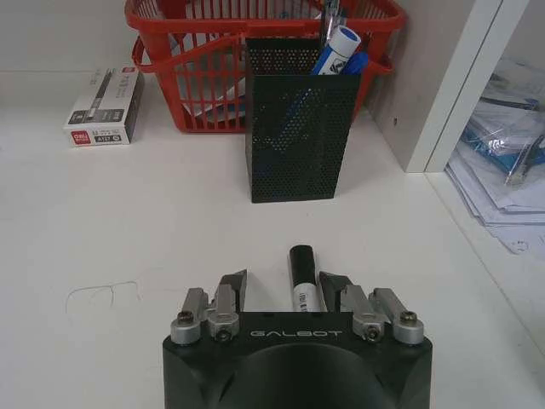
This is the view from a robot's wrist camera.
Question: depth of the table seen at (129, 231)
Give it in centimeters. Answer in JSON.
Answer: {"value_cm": 25.8}

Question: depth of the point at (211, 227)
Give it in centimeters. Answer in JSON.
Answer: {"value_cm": 26.4}

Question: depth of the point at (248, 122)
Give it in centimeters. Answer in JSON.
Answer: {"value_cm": 26.6}

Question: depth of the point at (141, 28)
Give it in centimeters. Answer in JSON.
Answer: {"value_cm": 26.0}

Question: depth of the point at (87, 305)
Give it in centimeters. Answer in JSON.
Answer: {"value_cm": 21.4}

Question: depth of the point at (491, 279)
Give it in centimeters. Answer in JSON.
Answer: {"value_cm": 23.8}

